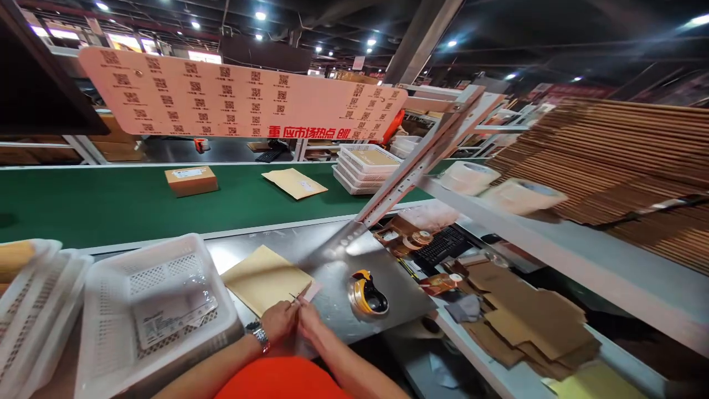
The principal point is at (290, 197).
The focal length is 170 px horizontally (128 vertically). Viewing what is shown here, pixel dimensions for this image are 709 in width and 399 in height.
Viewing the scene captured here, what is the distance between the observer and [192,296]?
0.590 metres

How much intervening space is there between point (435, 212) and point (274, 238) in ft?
3.056

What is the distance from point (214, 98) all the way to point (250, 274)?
0.663 meters

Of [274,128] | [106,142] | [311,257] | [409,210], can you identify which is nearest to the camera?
[274,128]

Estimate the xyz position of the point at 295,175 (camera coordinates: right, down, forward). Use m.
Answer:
(0.040, -0.215, 1.278)

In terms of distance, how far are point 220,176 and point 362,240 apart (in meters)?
1.128

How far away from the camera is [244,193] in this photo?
1.203 meters

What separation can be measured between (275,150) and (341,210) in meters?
1.139

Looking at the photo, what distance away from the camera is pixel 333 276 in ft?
2.465

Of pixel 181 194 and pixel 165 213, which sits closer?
pixel 181 194

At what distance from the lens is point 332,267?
2.586ft

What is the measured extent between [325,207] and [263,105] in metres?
0.889

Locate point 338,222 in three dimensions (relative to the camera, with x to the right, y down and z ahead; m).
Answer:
(0.273, 0.183, 0.991)

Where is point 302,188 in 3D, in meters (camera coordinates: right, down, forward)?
(0.084, -0.079, 1.180)

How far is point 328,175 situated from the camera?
57.64 inches

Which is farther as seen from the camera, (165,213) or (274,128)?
(165,213)

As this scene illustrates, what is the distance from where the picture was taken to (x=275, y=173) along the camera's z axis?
1.279 m

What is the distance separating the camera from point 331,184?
1.360 m

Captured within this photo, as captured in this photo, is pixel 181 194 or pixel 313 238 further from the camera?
pixel 181 194

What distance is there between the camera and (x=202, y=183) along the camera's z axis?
3.371ft

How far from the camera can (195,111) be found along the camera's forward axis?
32.8 centimetres

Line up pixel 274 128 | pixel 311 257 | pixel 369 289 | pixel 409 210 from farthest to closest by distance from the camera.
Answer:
pixel 409 210 > pixel 311 257 > pixel 369 289 > pixel 274 128

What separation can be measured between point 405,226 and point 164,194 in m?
1.588
